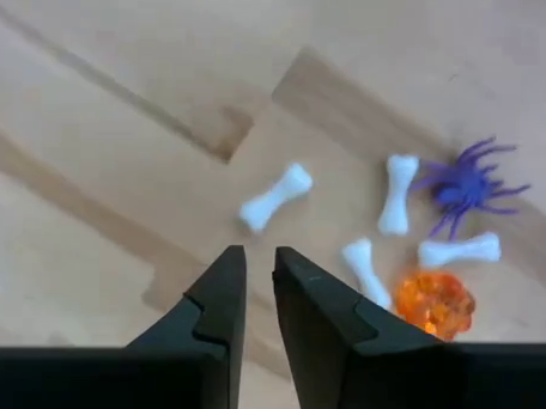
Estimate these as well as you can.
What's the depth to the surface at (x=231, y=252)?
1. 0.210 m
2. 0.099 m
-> 2
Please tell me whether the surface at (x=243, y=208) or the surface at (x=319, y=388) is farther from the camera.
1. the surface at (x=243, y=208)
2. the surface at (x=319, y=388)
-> 1
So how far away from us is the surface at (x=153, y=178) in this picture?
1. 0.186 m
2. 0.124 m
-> 2
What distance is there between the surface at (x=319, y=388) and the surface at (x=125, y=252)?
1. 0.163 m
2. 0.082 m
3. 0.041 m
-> 2
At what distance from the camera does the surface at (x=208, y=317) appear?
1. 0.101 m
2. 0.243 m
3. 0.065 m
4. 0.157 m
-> 3
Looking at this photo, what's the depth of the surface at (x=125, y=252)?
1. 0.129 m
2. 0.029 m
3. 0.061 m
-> 1
